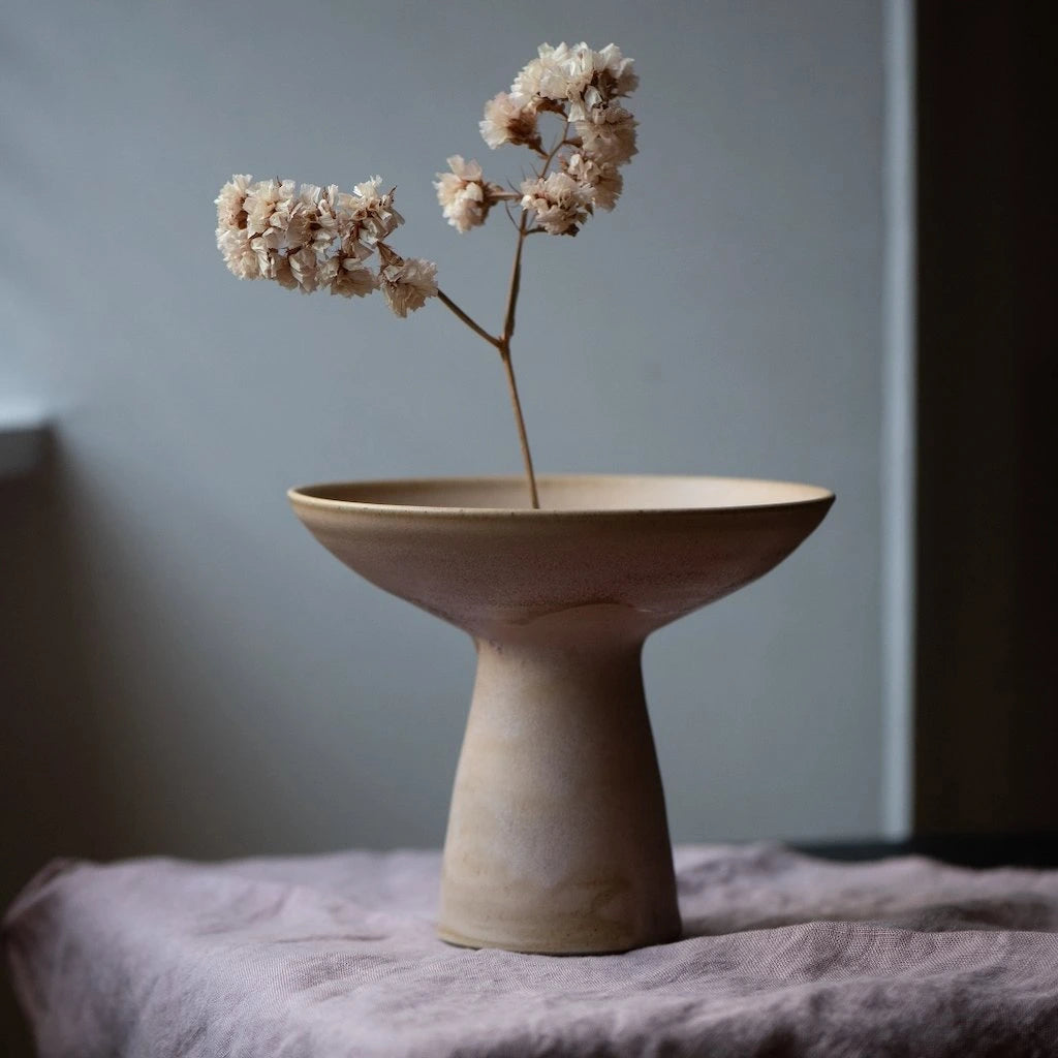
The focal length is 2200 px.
### The vase rim: less than 10 inches from camera? (yes/no)
no

### Does the vase stem seen at (558, 807) sit beyond the 41 inches mark from the camera? (yes/no)
no

### Camera distance of the beige ceramic vase seen at (560, 675)? Tell me briefly.
The distance from the camera to the beige ceramic vase seen at (560, 675) is 19.4 inches.

### How far away does point (491, 897) sit from the point where this was shot? Tell me briefly.
In camera coordinates, point (491, 897) has a depth of 19.4 inches.

### Estimate how far from the lens point (752, 548) is. Tell me briefly.
Measured from the camera, point (752, 548) is 18.6 inches away.

